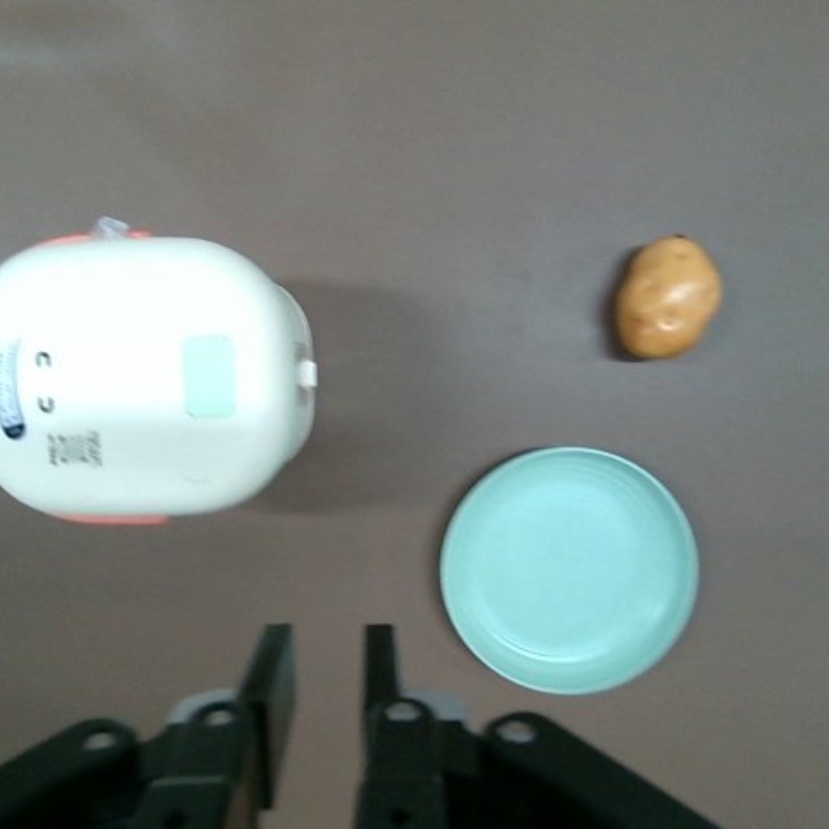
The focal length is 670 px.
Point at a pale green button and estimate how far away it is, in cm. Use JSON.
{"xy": [208, 354], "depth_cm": 37.0}
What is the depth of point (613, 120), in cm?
52.7
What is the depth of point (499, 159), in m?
0.534
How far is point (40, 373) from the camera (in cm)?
37.3
